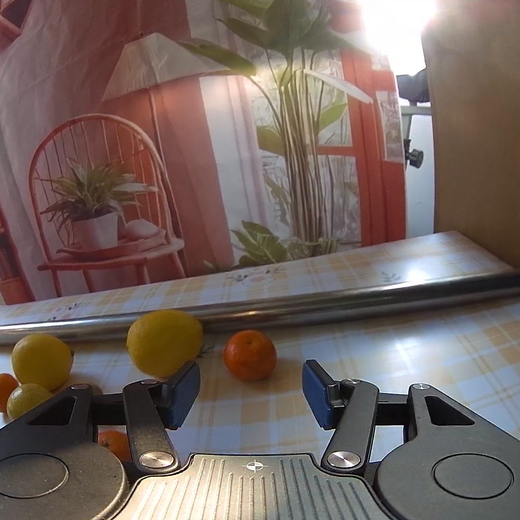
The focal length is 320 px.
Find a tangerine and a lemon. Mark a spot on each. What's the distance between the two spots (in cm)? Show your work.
Tangerine: pixel (250, 356), depth ≈ 22.3 cm
Lemon: pixel (163, 339), depth ≈ 23.1 cm
Offset across the image ≈ 6.6 cm
Depth offset = 23.1 − 22.3 = 0.8 cm
Total distance = √(offset across the image² + depth offset²) = √(6.6² + 0.8²) = 6.6 cm
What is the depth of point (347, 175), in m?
0.582
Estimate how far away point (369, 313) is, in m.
0.267
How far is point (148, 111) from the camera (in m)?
0.560
